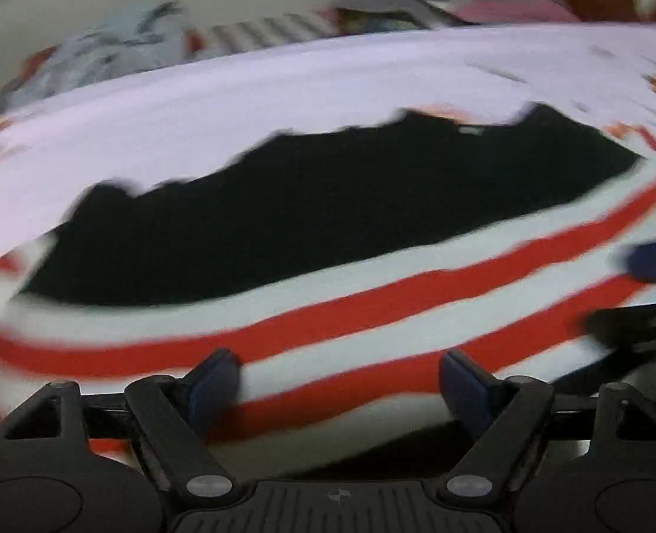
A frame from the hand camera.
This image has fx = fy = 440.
Query: From this vantage point, how far off is the bed sheet @ x=222, y=126 (cm)?
Result: 32
Query: does the spot at pixel x=383, y=427 exceed 30 cm in distance from the camera
Result: No
Query: quick q: the spot at pixel x=368, y=399 under 8 cm from the cam?
Result: No
Query: Please tell me the depth of the spot at pixel x=613, y=415 as seen from the camera. (in cm)
Result: 7
Query: Find the distance between the spot at pixel x=40, y=17 and the bed sheet @ x=222, y=126. (in cm)
Result: 163
Query: depth of the spot at pixel x=192, y=196
(in cm)
Result: 25
Query: Say the depth of the spot at pixel x=525, y=16. (in cm)
Result: 89
